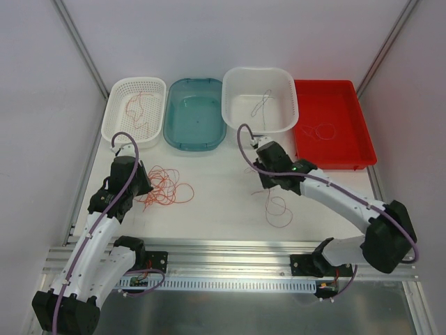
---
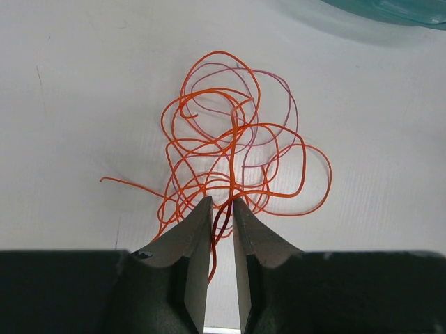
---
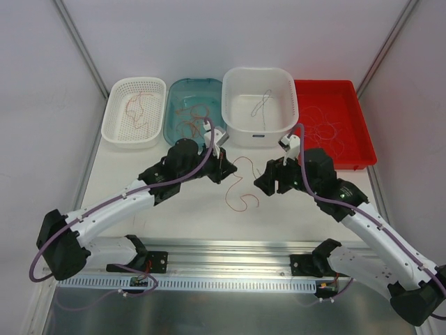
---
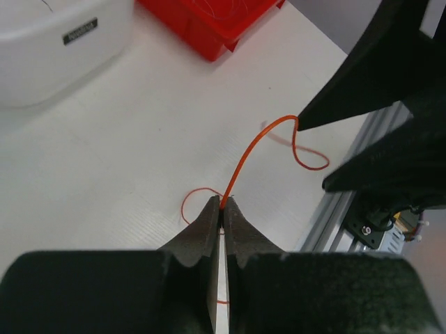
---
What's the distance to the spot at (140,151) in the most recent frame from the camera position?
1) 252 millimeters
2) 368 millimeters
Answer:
2
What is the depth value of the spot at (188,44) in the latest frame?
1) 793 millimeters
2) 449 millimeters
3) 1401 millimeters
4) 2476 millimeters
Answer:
2
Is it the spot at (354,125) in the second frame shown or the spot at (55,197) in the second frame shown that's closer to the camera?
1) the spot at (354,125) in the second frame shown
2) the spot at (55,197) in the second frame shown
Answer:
2
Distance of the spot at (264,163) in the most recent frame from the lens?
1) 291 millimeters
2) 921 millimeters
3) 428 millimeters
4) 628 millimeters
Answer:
3
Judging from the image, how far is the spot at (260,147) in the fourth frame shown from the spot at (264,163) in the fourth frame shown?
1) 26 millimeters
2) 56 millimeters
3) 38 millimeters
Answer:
1
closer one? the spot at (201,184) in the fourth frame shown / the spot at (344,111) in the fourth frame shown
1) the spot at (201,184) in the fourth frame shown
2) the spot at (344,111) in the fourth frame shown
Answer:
2
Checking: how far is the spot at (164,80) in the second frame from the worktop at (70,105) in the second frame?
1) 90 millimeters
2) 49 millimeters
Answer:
1
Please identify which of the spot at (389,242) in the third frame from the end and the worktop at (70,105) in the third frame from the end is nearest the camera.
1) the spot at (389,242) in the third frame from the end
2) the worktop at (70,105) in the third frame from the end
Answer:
2
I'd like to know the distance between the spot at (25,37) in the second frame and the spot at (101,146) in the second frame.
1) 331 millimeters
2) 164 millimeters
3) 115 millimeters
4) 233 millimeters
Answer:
3
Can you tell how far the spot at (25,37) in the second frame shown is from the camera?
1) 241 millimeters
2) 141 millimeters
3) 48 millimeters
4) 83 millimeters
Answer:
1
